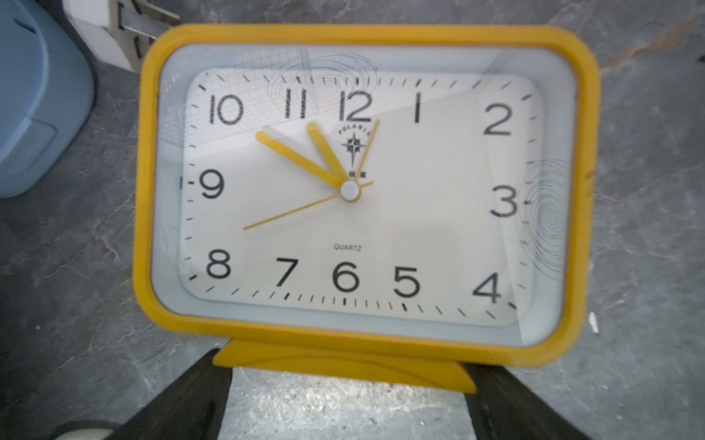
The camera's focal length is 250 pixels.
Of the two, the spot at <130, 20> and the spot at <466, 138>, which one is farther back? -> Of the spot at <130, 20> and the spot at <466, 138>, the more distant from the viewpoint is the spot at <130, 20>.
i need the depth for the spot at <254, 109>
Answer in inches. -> Looking through the camera, the spot at <254, 109> is about 3.4 in away.
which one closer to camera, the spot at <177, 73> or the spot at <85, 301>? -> When the spot at <177, 73> and the spot at <85, 301> are compared by distance to the camera, the closer is the spot at <177, 73>.
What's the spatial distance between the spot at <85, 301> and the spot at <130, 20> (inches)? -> From the spot at <85, 301> to the spot at <130, 20> it is 5.1 in.
